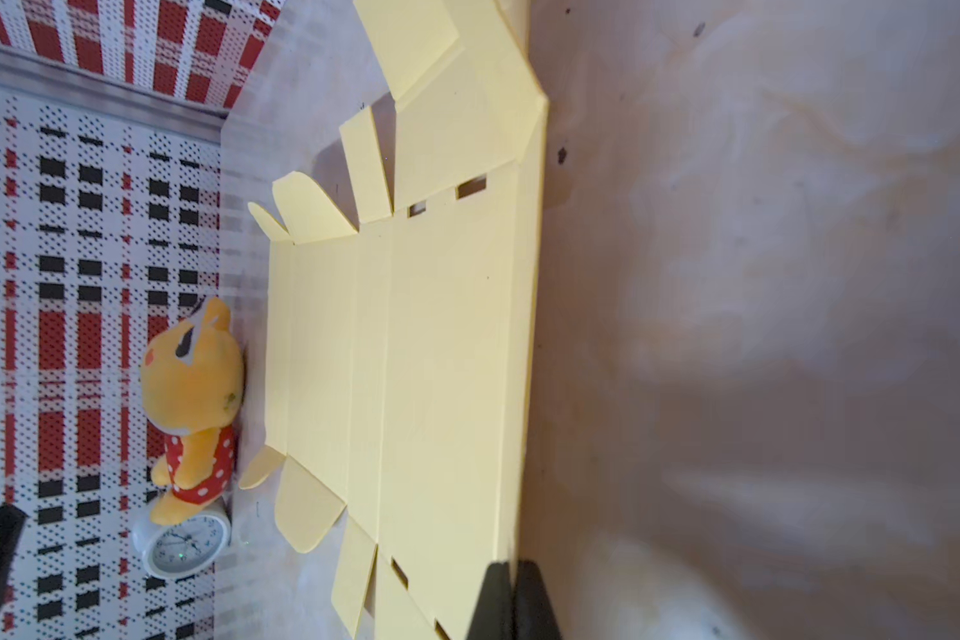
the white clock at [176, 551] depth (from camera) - 48.0cm
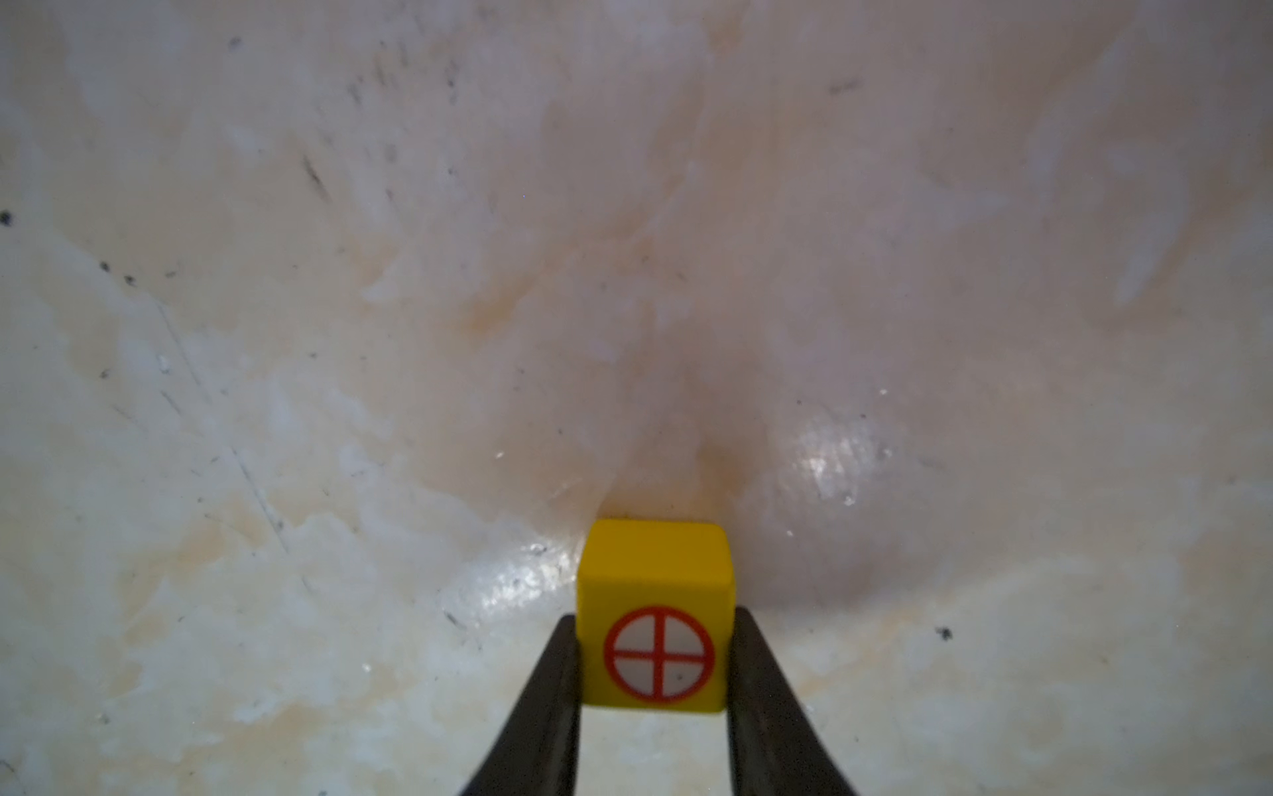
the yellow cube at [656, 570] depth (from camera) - 8.4cm
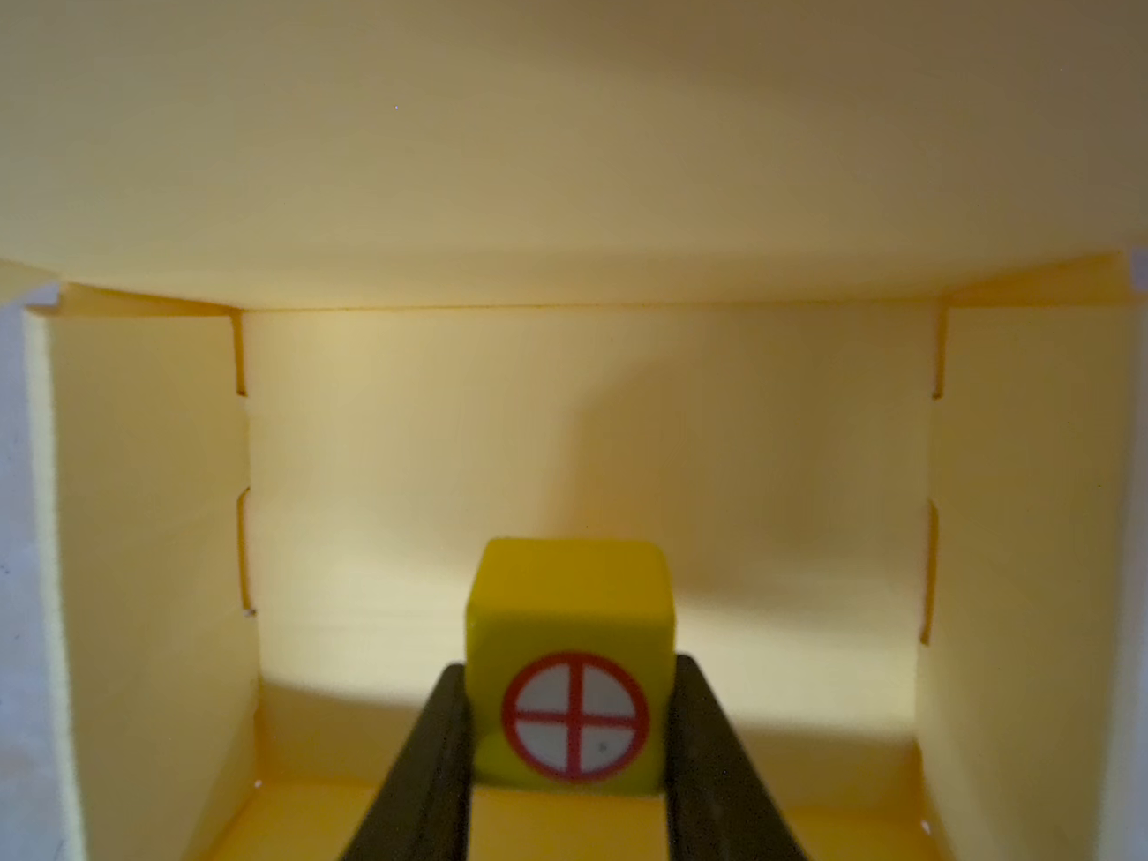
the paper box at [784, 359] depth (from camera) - 12.0cm
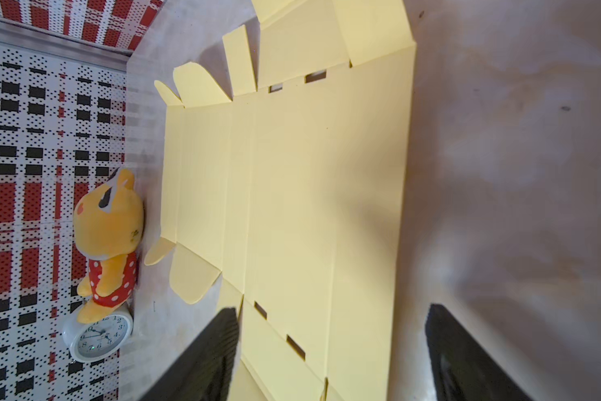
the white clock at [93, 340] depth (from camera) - 44.4cm
